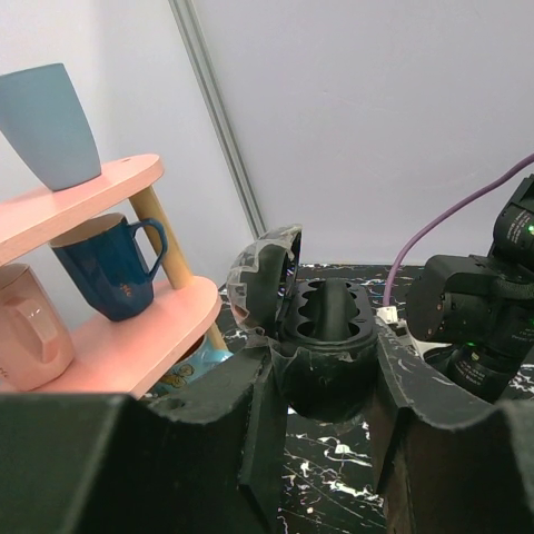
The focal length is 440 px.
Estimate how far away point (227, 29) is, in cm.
82.8
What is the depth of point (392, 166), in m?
0.840
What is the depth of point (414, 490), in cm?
6.0
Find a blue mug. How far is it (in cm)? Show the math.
Position in the image: (100, 253)
Opposite edges: (78, 288), (164, 231)
Size in pixels = √((164 − 78)² + (288 − 231)²) = 103 px
Physical size ≈ 11.2 cm
Distance from the camera = focal length × physical size ÷ size in pixels = 440 × 11.2 ÷ 103 = 47.8 cm
